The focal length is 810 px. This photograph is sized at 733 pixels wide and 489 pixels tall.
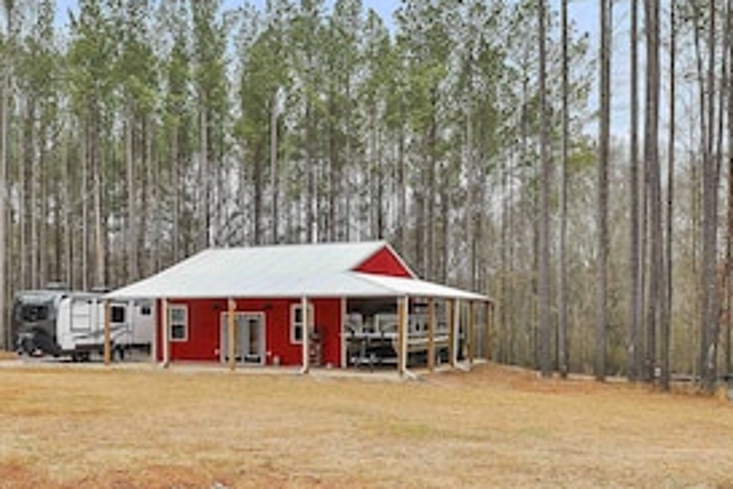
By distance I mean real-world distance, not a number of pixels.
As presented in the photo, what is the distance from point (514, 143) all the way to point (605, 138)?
9528 mm

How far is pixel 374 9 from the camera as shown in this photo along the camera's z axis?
29.2 meters

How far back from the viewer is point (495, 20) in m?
26.7

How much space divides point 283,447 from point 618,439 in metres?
3.79

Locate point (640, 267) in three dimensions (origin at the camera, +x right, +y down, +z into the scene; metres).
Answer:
(5.33, 0.54, 17.42)

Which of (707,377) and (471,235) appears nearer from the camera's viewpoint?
(707,377)

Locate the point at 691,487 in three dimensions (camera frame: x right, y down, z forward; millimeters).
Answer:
(2470, 1914, 6647)

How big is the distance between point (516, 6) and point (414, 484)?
22.1 metres

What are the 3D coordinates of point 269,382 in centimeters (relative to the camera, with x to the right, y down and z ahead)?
(-195, 276, 1581)

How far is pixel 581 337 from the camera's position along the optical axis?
30.2 m

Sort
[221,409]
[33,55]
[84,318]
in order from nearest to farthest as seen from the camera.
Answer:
[221,409]
[84,318]
[33,55]

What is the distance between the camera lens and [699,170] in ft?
78.2

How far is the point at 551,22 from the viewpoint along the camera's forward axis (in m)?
21.9

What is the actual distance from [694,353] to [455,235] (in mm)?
8939

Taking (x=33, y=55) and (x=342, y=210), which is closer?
(x=33, y=55)

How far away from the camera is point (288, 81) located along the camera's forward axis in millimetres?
29312

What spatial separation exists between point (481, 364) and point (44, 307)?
11805 millimetres

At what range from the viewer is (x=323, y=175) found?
105ft

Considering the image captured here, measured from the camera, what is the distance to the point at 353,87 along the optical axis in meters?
30.1

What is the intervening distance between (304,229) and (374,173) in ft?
11.4

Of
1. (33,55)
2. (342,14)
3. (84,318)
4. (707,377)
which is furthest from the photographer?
(342,14)

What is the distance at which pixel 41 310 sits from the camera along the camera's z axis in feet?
66.0

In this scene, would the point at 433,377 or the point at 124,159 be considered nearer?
the point at 433,377
